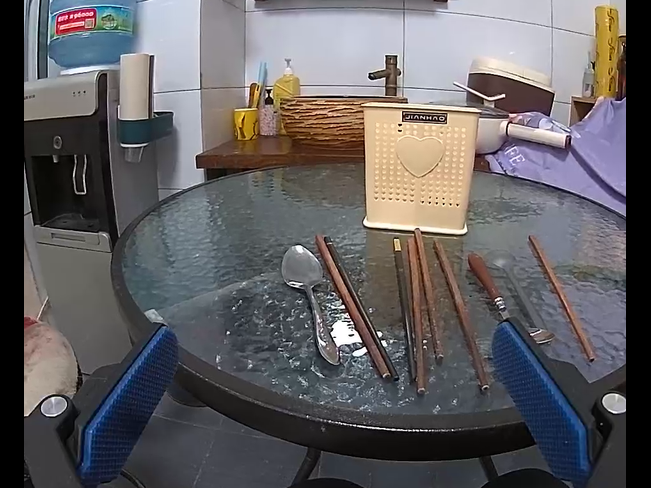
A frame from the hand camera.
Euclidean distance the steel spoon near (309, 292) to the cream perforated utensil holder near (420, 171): 0.212 meters
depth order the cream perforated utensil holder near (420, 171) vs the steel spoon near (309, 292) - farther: The cream perforated utensil holder
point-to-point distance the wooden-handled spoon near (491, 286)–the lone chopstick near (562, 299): 0.071 meters
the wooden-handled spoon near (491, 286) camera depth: 0.333 meters
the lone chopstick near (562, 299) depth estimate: 0.308 meters
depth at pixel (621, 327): 0.262 meters
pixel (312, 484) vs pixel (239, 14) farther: Pixel (239, 14)
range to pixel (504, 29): 1.185 meters
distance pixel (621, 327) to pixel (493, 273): 0.148 meters
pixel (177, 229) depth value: 0.492 meters
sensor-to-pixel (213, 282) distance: 0.364 meters
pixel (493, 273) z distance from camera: 0.376 meters
